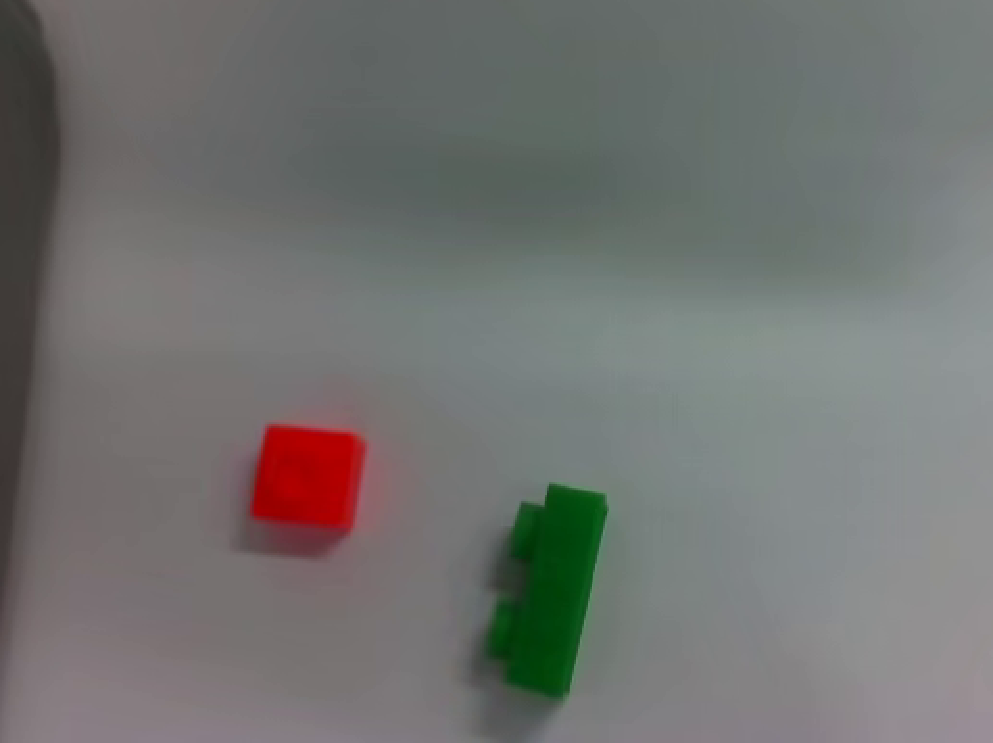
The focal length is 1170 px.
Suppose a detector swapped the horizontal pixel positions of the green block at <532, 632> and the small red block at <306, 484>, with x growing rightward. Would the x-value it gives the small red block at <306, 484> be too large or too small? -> Too large.
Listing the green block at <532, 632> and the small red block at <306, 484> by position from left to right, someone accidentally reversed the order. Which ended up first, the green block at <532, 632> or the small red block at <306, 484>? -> The green block.
